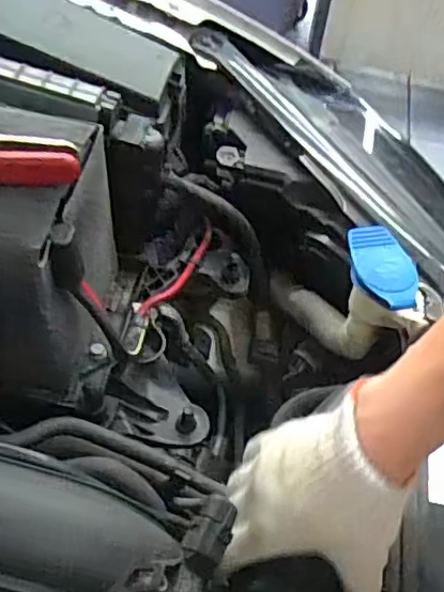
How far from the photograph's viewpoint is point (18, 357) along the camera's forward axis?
1.845 feet

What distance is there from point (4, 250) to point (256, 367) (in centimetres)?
37.2

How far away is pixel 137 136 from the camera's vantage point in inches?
25.16

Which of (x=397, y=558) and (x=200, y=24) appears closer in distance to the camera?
(x=397, y=558)

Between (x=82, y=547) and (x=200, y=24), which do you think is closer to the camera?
(x=82, y=547)

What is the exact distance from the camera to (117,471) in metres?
0.51

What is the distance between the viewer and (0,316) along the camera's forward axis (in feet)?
1.74

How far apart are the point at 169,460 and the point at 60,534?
0.571ft

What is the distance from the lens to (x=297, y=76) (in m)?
0.78

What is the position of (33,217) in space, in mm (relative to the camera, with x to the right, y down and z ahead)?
(-139, -55, 495)

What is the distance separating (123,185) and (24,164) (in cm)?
18.3

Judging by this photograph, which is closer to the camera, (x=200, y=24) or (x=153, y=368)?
(x=153, y=368)

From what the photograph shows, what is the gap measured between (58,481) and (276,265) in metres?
0.41

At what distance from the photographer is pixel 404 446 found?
0.35 m

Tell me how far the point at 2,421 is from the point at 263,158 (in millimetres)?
376

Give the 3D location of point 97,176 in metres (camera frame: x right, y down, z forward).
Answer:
(-0.111, -0.103, 0.604)

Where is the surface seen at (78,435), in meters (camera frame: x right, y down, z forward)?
(-0.119, 0.119, 0.527)

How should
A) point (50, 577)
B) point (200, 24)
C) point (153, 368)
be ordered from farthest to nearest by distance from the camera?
point (200, 24) → point (153, 368) → point (50, 577)

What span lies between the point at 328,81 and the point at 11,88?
37.2 cm

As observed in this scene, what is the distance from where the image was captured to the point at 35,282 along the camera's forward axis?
50.0cm

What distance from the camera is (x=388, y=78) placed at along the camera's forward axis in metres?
2.21

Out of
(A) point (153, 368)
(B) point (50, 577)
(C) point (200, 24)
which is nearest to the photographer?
(B) point (50, 577)

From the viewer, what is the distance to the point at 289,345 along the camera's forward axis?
2.469ft
